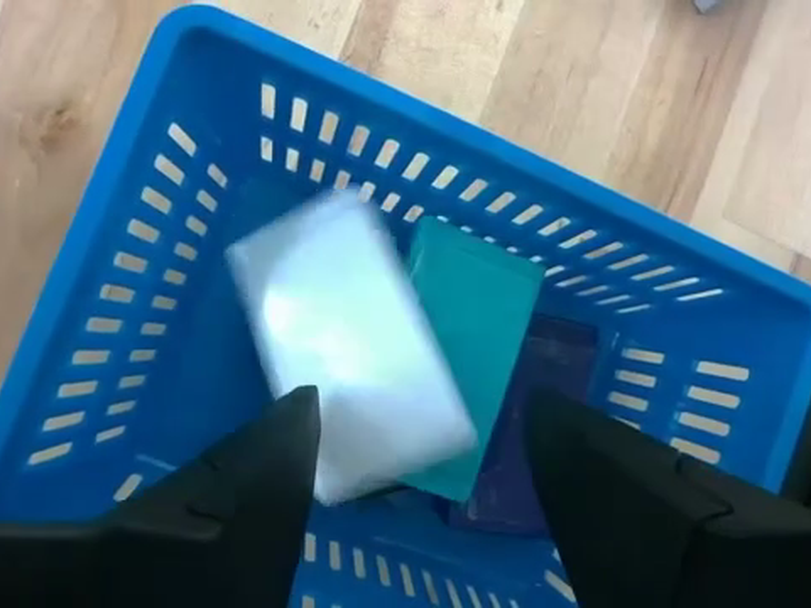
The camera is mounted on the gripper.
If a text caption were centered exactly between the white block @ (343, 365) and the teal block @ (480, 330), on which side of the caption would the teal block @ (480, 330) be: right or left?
right

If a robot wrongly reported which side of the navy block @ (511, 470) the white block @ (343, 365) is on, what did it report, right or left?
right

